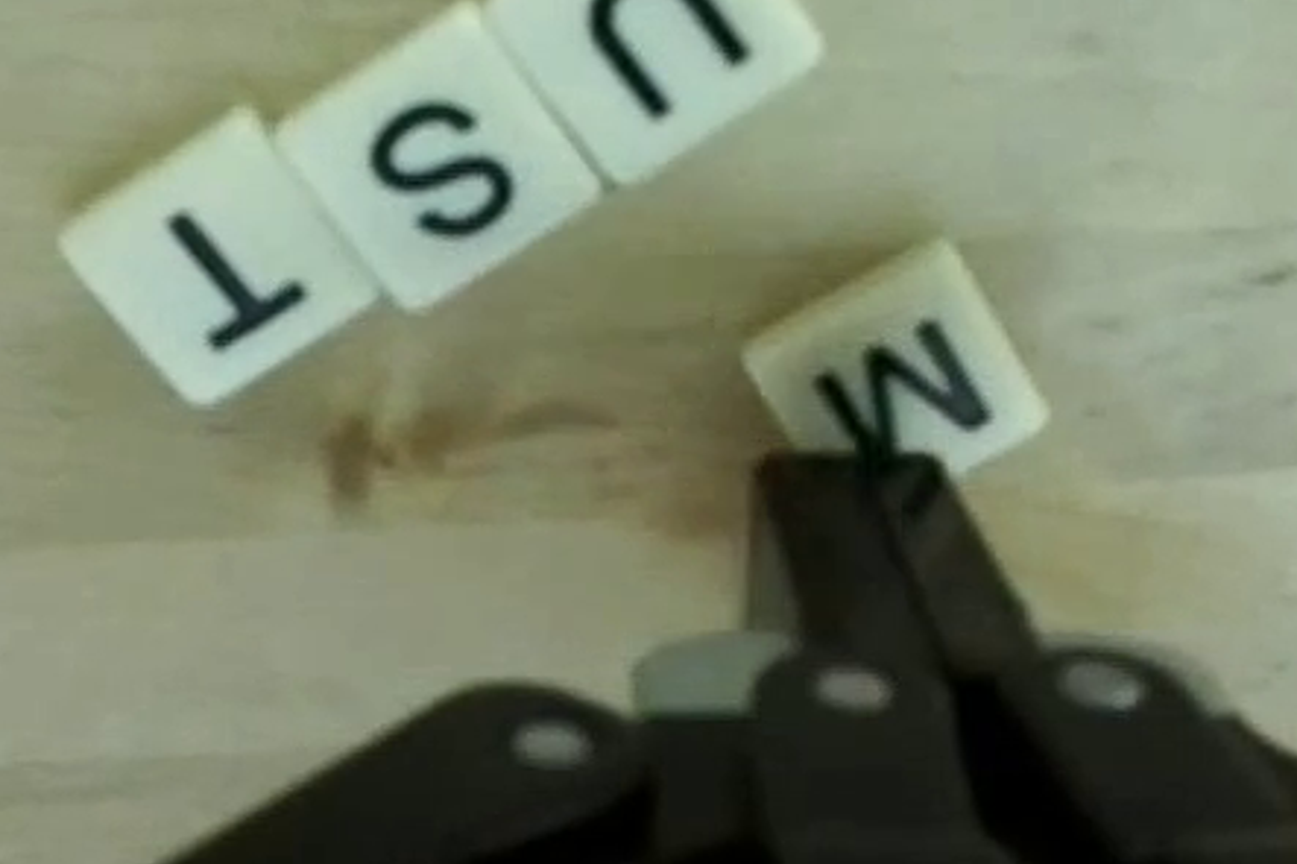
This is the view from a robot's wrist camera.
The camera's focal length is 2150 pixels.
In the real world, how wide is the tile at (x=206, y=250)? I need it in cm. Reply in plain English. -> A gripper closing on the tile at (x=206, y=250) needs an opening of about 2 cm.
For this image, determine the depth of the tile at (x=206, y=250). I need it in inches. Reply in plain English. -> The tile at (x=206, y=250) appears at a camera distance of 6 in.
